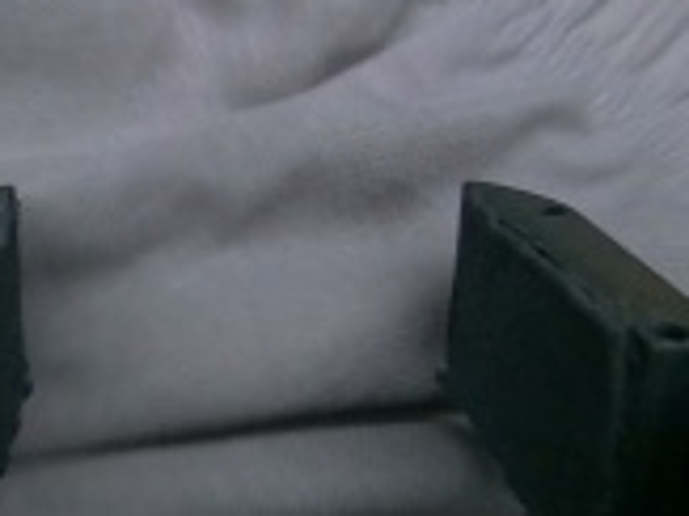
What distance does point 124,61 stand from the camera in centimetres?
11.9

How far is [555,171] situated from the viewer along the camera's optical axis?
5.32 inches

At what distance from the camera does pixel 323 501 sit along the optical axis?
0.098 meters

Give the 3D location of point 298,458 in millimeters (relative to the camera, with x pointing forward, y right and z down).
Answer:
(99, -5, 21)

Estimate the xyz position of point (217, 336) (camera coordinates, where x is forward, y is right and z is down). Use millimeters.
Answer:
(100, -14, 8)

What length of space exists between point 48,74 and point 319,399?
0.054 m

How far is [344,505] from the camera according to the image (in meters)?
0.099

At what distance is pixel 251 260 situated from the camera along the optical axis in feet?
0.356

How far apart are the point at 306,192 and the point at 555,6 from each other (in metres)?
0.062

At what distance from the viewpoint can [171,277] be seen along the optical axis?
4.09 inches

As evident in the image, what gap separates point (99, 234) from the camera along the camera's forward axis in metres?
0.102

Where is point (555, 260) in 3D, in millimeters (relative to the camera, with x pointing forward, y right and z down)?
(83, 17, 0)

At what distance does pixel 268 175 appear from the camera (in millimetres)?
112

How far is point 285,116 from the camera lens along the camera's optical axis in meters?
0.118

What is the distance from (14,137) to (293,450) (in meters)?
0.051

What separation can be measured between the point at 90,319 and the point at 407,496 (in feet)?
0.126
